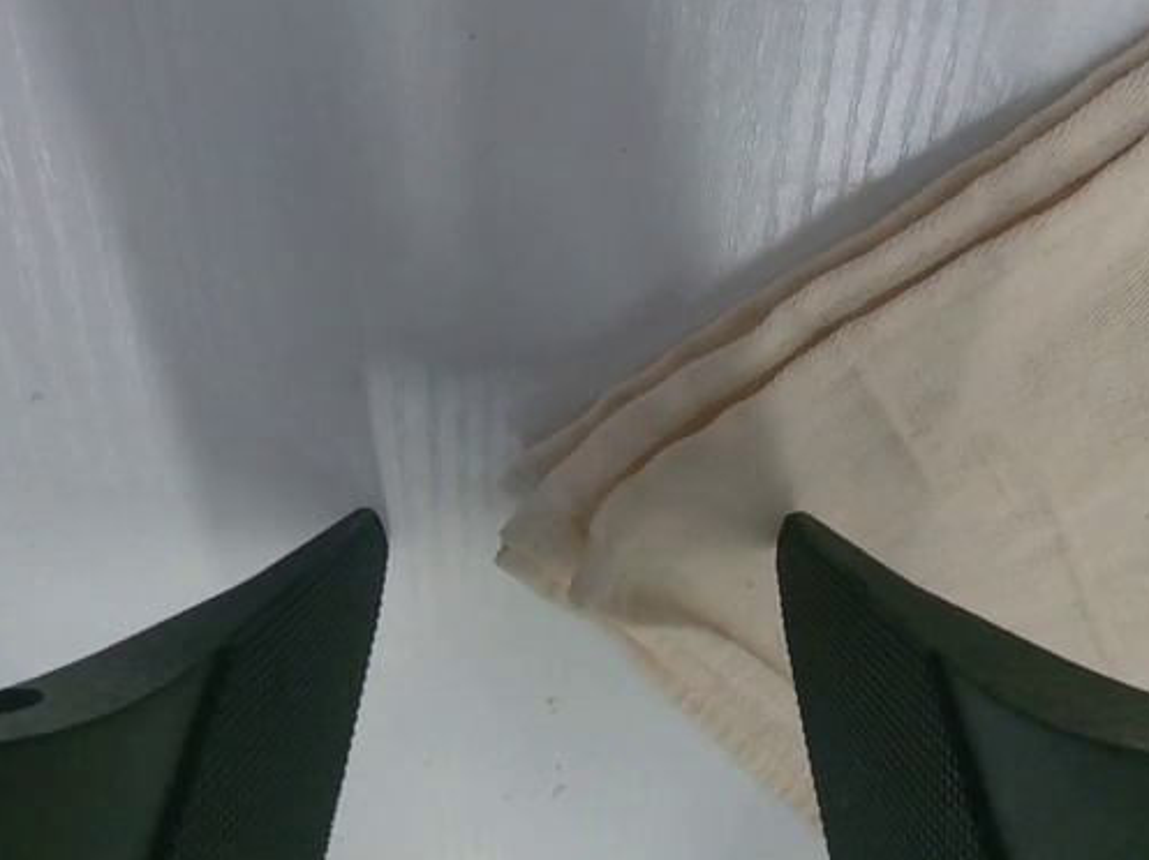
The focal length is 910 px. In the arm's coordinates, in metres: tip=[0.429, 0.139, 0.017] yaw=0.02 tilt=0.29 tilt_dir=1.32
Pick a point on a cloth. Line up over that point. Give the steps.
Cloth: at (1036, 389)
Spot straight below the gripper: (578, 520)
Error right in the image ≈ 0.072 m
Error up in the image ≈ 0.024 m
Image right, in the arm's axes = (cos(yaw), sin(yaw)) = (cos(0.02), sin(0.02)) = (1.000, 0.020)
Image up, in the arm's axes = (-sin(yaw), cos(yaw)) = (-0.020, 1.000)
Move = error right * image right + error up * image up = 0.072 * (1.000, 0.020) + 0.024 * (-0.020, 1.000) = (0.072, 0.025) m
New position = tip + move = (0.429, 0.139) + (0.072, 0.025) = (0.501, 0.164) m
Distance to move = sqrt(0.072^2 + 0.025^2) = 0.076 m
Lined up to begin with (within 0.02 m)? 0.076 >= 0.02, so no
